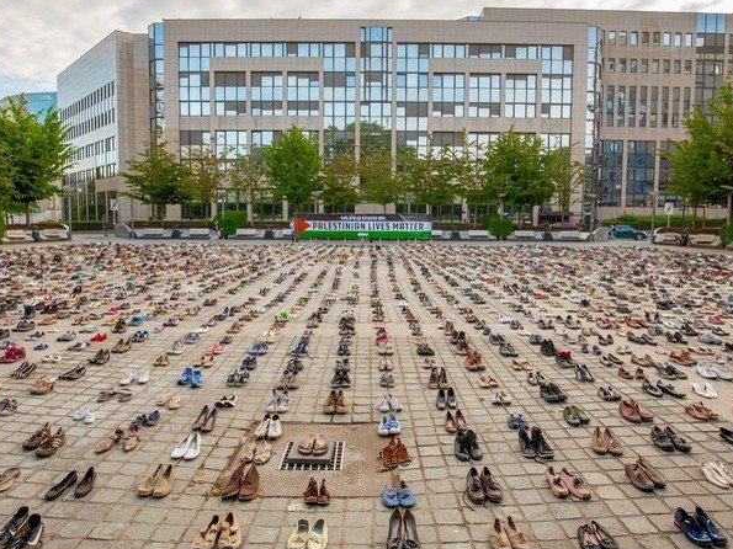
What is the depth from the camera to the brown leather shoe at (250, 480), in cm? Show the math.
Edge pixels: (254, 464), (242, 501)
True size across the line of sight ≈ 32.7 cm
Apparent size = √((254 - 242)² + (501 - 464)²) = 39 px
Focal length ≈ 520 px
Depth = focal length · true size / apparent size = 520 · 32.7 / 39 = 436.0 cm
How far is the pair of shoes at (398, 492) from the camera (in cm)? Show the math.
Edge pixels: (380, 497), (415, 497)
True size across the line of sight ≈ 27.7 cm
Apparent size = 415 - 380 = 35 px
Depth = focal length · true size / apparent size = 520 · 27.7 / 35 = 411.5 cm
